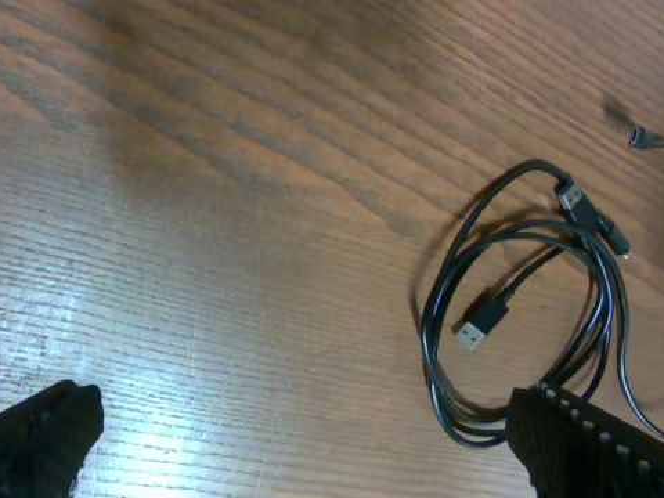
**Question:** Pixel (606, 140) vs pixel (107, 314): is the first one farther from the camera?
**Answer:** yep

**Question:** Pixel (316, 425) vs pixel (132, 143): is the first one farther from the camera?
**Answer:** yep

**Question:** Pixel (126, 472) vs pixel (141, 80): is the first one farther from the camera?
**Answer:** yep

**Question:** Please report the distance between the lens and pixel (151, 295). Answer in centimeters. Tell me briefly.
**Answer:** Measured from the camera, pixel (151, 295) is 20.1 cm away.

